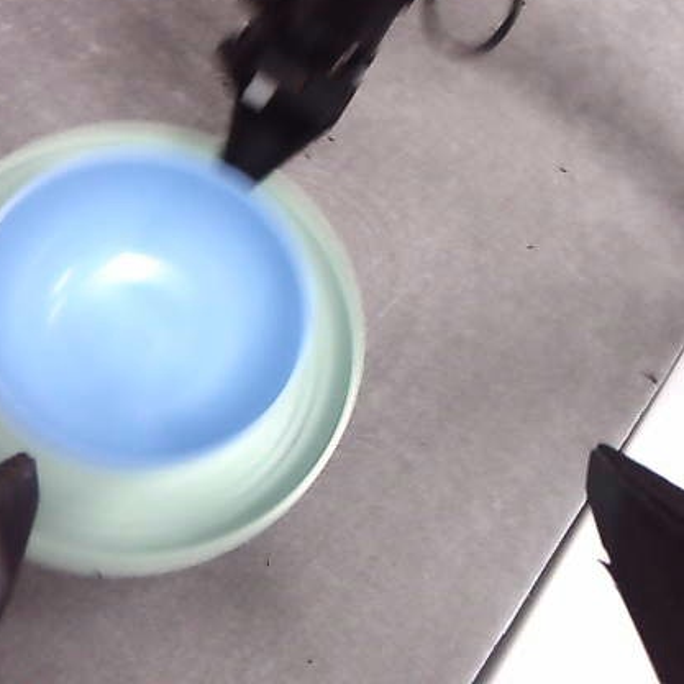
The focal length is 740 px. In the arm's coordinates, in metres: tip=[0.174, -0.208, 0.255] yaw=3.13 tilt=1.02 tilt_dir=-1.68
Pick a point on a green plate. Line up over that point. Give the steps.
Green plate: at (109, 520)
Going straight down, the gripper lands: below the image
Gap right in the image ~ -0.056 m
Gap up in the image ~ 0.051 m
Image right, in the arm's axes = (cos(yaw), sin(yaw)) = (cos(3.13), sin(3.13)) = (-1.000, 0.012)
Image up, in the arm's axes = (-sin(yaw), cos(yaw)) = (-0.012, -1.000)
Move = gap right * image right + gap up * image up = -0.056 * (-1.000, 0.012) + 0.051 * (-0.012, -1.000) = (0.055, -0.052) m
Goal = tip + move = (0.174, -0.208) + (0.055, -0.052) = (0.229, -0.260) m
Distance to move = sqrt(0.055**2 + (-0.052)**2) = 0.076 m
Already lined up (within 0.02 m)? 0.076 >= 0.02, so no
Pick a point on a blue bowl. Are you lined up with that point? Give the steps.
Blue bowl: at (136, 297)
Going straight down, the gripper lands: below the image
Gap right in the image ~ -0.057 m
Gap up in the image ~ 0.144 m
Image right, in the arm's axes = (cos(yaw), sin(yaw)) = (cos(3.13), sin(3.13)) = (-1.000, 0.012)
Image up, in the arm's axes = (-sin(yaw), cos(yaw)) = (-0.012, -1.000)
Move = gap right * image right + gap up * image up = -0.057 * (-1.000, 0.012) + 0.144 * (-0.012, -1.000) = (0.055, -0.145) m
Goal = tip + move = (0.174, -0.208) + (0.055, -0.145) = (0.229, -0.353) m
Distance to move = sqrt(0.055**2 + (-0.145)**2) = 0.155 m
Lined up (within 0.02 m)? 0.155 >= 0.02, so no
